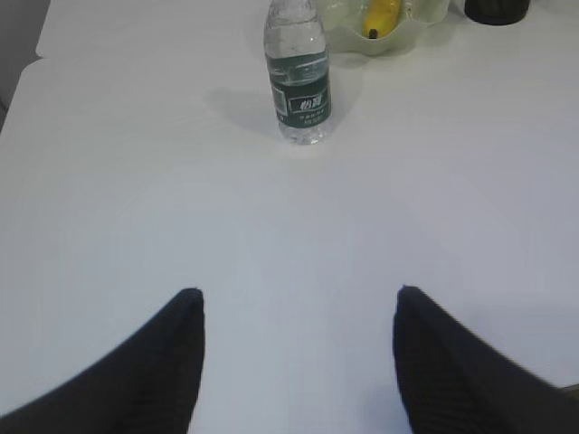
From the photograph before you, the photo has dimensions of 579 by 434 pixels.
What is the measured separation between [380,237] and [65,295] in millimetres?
284

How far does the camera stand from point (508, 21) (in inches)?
22.62

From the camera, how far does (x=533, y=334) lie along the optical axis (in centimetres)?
32.8

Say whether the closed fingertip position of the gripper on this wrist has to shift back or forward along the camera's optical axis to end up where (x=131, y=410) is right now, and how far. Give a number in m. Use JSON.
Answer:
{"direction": "back", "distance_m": 0.050}

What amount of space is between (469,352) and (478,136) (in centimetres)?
41.6

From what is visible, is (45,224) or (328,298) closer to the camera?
(328,298)

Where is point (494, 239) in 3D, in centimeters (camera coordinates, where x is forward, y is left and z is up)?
(38.1, -17.4, -3.1)

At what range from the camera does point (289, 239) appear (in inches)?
15.97

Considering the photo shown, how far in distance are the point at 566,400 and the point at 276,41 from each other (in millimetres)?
373

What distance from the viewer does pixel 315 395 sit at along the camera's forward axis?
0.32 meters

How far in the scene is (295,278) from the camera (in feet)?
1.25

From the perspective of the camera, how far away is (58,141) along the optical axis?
53.2 centimetres

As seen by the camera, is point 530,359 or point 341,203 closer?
point 530,359

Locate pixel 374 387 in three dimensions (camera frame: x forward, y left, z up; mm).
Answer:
(319, -60, -132)

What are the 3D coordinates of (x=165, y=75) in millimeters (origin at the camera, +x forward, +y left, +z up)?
(591, 166, 168)

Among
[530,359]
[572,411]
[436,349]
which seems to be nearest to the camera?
[572,411]

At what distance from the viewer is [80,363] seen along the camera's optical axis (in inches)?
14.05

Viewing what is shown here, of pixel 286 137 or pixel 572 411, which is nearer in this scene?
pixel 572 411

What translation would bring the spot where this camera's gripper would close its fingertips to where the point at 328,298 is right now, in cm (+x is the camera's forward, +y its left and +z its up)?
(24.4, -2.9, -4.7)

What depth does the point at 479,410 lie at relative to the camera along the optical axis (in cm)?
7.0

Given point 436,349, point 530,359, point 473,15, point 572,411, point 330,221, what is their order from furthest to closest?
point 473,15
point 330,221
point 530,359
point 436,349
point 572,411

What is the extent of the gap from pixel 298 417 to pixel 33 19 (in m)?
1.29

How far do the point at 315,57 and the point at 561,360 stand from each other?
30.9 cm

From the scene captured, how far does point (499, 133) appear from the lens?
45.7cm

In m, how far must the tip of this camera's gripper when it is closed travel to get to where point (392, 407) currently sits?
0.23

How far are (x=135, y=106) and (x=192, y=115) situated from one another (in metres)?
0.08

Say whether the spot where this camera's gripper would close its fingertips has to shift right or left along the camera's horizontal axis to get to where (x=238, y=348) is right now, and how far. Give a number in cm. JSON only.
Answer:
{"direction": "left", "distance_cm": 4.3}
